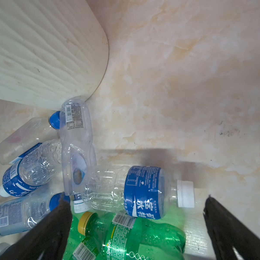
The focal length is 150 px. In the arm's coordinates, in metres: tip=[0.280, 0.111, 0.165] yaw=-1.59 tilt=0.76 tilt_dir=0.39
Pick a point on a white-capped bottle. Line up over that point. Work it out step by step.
White-capped bottle: pixel (138, 191)
Spot straight below the gripper: (164, 181)
Offset right in the picture: about -0.031 m
Offset up in the picture: about -0.011 m
Picture right, in the arm's axes = (cos(yaw), sin(yaw)) = (cos(-1.59), sin(-1.59)) = (-0.019, -1.000)
Picture up, in the arm's axes = (-sin(yaw), cos(yaw)) = (1.000, -0.019)
Move = offset right * picture right + offset up * picture up = -0.031 * (-0.019, -1.000) + (-0.011) * (1.000, -0.019) = (-0.010, 0.031) m
Goal = tip + move = (0.280, 0.111) + (-0.010, 0.031) = (0.270, 0.142) m
Length of the move = sqrt((-0.010)^2 + 0.031^2) = 0.033 m
Already lined up (within 0.02 m)? 0.033 >= 0.02, so no
